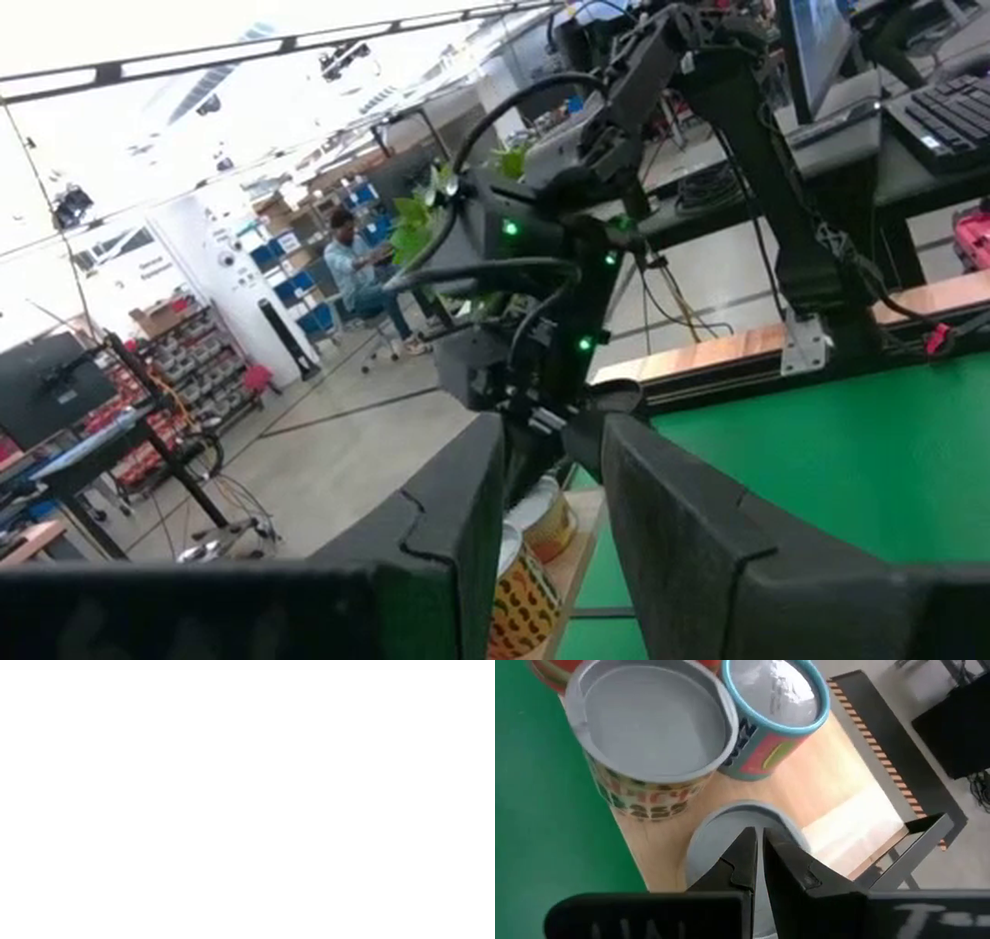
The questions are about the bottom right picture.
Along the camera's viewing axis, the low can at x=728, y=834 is 14 cm out.
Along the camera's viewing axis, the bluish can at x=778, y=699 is 13 cm out.
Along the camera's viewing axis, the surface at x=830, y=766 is 21 cm out.
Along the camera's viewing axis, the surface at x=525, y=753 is 26 cm out.
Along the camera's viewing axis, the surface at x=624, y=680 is 10 cm out.
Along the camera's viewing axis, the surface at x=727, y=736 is 11 cm out.
